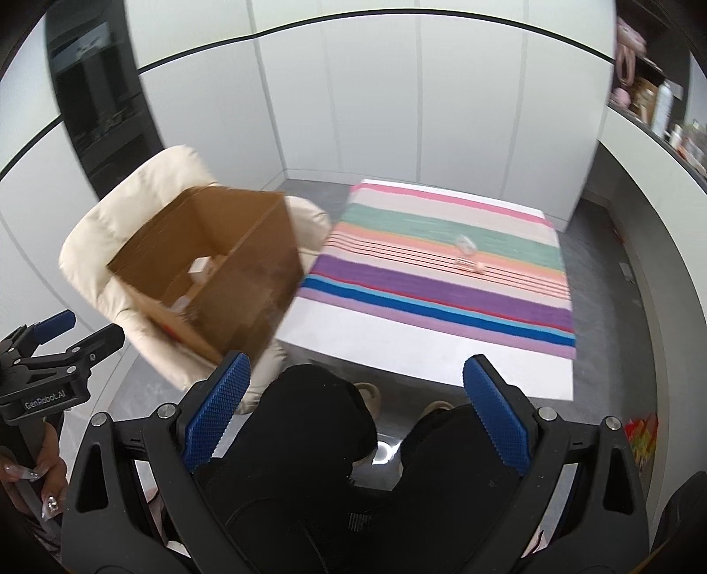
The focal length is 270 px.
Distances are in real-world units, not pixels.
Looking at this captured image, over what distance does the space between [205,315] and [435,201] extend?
597 mm

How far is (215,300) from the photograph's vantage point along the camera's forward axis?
1.114 feet

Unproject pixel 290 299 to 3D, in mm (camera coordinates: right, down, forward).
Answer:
(-135, 42, 546)

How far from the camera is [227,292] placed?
0.361 metres

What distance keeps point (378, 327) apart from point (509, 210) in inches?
19.64

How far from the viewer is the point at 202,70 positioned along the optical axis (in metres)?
0.818

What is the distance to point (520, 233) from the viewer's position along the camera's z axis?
1.893 ft

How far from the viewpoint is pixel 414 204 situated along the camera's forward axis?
0.669m

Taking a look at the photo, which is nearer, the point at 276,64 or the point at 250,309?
the point at 250,309

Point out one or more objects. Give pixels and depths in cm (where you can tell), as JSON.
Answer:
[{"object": "open cardboard box", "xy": [212, 274]}, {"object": "cream armchair", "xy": [128, 212], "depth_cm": 50.2}, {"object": "striped cloth", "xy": [442, 274], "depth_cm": 51.6}]

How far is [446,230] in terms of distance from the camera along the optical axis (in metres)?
0.598

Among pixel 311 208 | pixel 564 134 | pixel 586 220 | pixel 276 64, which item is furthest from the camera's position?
pixel 586 220

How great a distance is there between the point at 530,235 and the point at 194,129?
135.9 centimetres

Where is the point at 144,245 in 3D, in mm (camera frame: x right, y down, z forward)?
(-451, -73, 448)

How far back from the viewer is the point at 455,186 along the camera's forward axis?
133.4 centimetres

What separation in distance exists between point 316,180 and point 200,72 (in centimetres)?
101.3

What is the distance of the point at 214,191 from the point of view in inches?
19.61

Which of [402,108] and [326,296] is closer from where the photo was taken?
[326,296]
